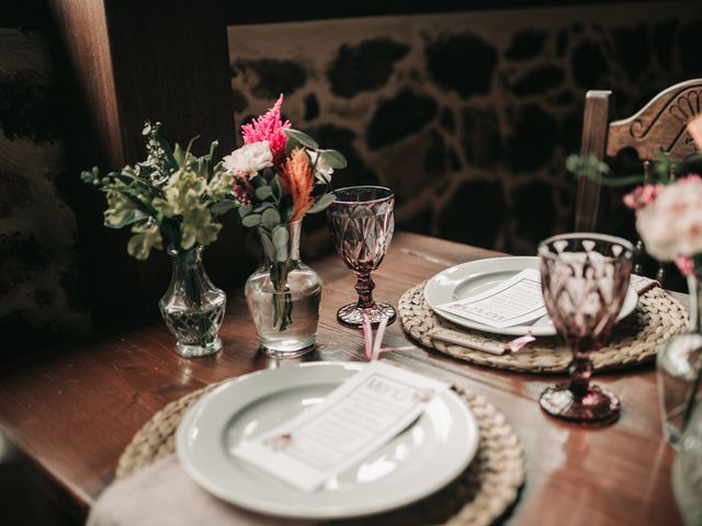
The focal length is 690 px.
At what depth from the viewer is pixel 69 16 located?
1226 mm

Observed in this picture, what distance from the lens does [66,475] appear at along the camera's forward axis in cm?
77

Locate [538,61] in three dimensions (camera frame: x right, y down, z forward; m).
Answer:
(0.76, -0.82, 2.80)

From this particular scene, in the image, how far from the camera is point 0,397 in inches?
37.9

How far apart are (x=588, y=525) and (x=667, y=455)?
164 millimetres

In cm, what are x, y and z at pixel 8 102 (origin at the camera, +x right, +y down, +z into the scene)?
(-63, -30, 127)

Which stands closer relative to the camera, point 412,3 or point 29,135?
point 29,135

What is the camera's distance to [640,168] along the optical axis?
2994 mm

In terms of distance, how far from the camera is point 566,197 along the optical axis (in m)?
2.96

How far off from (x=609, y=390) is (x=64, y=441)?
2.25 feet

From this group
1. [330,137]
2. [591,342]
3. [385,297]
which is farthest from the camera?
[330,137]

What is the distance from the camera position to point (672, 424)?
77 centimetres

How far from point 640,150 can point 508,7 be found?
4.81 ft

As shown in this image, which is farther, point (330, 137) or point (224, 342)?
point (330, 137)

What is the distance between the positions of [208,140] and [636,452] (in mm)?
943

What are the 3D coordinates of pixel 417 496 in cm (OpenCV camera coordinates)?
(6, 22, 64)

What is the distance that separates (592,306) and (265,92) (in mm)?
1322

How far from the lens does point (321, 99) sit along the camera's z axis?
2105 mm

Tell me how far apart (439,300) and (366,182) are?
1.25 meters

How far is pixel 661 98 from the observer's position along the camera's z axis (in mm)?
1412

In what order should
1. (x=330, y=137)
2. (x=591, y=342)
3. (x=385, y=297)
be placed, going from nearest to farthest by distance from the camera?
1. (x=591, y=342)
2. (x=385, y=297)
3. (x=330, y=137)

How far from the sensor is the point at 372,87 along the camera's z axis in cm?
227

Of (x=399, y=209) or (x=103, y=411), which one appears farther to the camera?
(x=399, y=209)
